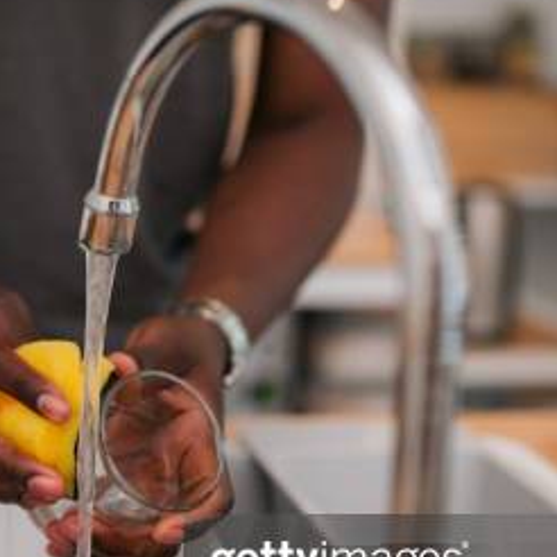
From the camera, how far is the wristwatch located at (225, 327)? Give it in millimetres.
Around 1213 millimetres.
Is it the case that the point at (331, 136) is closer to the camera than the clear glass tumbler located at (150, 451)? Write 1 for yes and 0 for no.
0
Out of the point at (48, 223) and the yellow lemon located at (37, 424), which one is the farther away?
The point at (48, 223), by depth.
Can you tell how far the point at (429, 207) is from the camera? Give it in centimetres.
Looks like 74.4 centimetres.
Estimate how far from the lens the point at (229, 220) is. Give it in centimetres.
Somewhere near 138.4 centimetres.
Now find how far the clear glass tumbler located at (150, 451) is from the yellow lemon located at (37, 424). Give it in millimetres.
It comes to 64 millimetres.
